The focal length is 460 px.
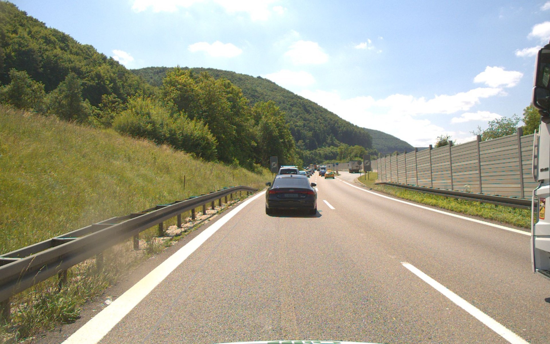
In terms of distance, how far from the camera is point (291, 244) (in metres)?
9.76

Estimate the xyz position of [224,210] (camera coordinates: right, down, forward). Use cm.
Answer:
(-215, 155, 1812)

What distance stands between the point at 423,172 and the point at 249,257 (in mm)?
26555

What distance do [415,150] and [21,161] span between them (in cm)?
2703

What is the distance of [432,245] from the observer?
395 inches

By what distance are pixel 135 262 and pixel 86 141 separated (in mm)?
17634

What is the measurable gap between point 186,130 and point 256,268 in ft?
163

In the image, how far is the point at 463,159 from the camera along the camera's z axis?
24.5m

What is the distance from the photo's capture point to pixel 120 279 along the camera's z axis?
6.46 metres

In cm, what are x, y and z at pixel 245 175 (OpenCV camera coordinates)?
(-438, 71, 5878)

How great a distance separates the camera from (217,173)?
132 feet

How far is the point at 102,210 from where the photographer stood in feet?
43.3

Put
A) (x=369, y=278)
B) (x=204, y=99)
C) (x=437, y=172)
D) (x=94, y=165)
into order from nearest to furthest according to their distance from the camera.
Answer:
(x=369, y=278)
(x=94, y=165)
(x=437, y=172)
(x=204, y=99)

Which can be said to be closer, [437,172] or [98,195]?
[98,195]

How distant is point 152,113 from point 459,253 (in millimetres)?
46477

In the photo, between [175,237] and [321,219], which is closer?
[175,237]

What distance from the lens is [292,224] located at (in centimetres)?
1376

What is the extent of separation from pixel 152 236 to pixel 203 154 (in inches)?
1828

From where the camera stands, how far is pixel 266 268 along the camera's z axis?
7468 millimetres

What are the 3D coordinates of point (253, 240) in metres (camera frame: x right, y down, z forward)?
(-0.58, 1.53, 10.38)

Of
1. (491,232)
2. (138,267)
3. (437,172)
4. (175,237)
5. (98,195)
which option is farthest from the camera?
(437,172)

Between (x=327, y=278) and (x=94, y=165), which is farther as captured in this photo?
(x=94, y=165)

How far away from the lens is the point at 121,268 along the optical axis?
268 inches
